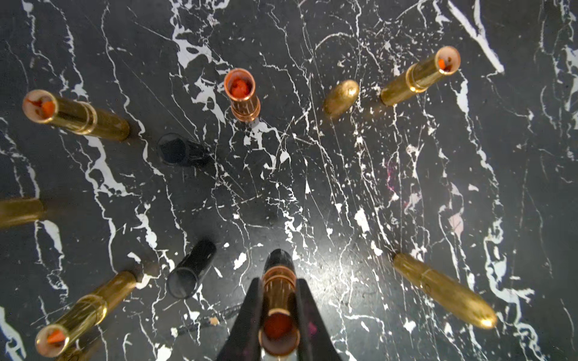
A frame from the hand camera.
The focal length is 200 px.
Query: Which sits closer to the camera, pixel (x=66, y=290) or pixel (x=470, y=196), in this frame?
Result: pixel (x=66, y=290)
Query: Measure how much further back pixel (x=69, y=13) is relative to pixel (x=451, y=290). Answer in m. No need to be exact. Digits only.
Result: 0.03
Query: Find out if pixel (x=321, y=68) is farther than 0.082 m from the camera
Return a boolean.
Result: true
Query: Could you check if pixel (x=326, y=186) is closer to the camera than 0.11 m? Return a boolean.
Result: false
